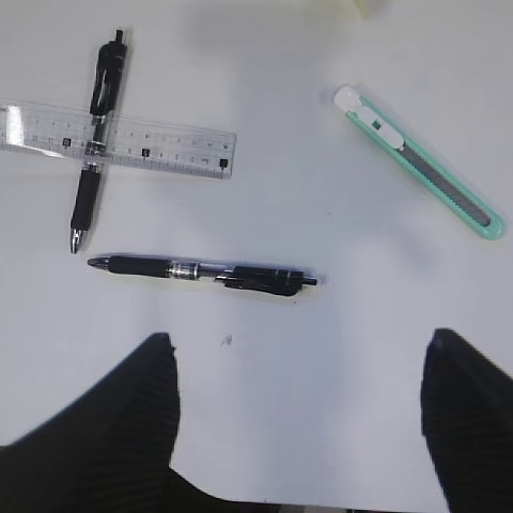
Question: Gripper's trailing side when heading for the black pen at (202, 274), camera view: left or right?
Answer: Right

Question: If the arm adds an item to the right end of the row formed by the mint-green utility knife at (419, 160) and the black pen at (202, 274), which one does it go next to, the black pen at (202, 274) or the mint-green utility knife at (419, 160)?
Answer: The mint-green utility knife

Question: If the gripper slid straight sideways into the mint-green utility knife at (419, 160), which side of the mint-green utility knife at (419, 160), as the camera sees it, would not take the hit, left or right?
Answer: Right

